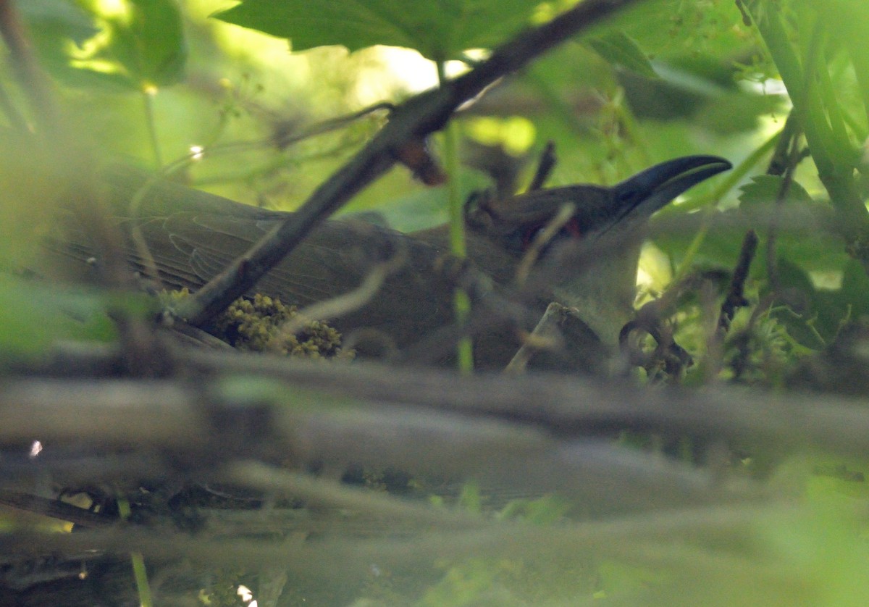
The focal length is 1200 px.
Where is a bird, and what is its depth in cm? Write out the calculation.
Pixel: (421, 255)
Opposite edges: (51, 250), (729, 166)
Size in the image = √((729 − 51)² + (250 − 166)²) = 683 px
Physical size ≈ 19.4 cm
Depth = focal length × physical size / size in the image = 1200 × 19.4 / 683 = 34.1 cm
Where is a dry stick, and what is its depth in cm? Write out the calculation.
Pixel: (738, 282)
Opposite edges: (721, 336), (753, 230)
Size in the image = √((753 − 721)² + (336 − 230)²) = 111 px
Physical size ≈ 2.4 cm
Depth = focal length × physical size / size in the image = 1200 × 2.4 / 111 = 25.9 cm
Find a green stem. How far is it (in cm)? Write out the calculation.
Pixel: (455, 228)
Opposite edges: (442, 61), (466, 371)
Size in the image = √((466 − 442)² + (371 − 61)²) = 311 px
Physical size ≈ 6.4 cm
Depth = focal length × physical size / size in the image = 1200 × 6.4 / 311 = 24.7 cm
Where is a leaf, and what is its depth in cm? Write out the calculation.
Pixel: (770, 190)
Opposite edges: (739, 190), (808, 193)
Size in the image = √((808 − 739)² + (193 − 190)²) = 69 px
Physical size ≈ 1.5 cm
Depth = focal length × physical size / size in the image = 1200 × 1.5 / 69 = 26.1 cm
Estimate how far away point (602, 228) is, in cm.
36.5
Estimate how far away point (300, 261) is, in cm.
34.2
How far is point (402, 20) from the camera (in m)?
0.237
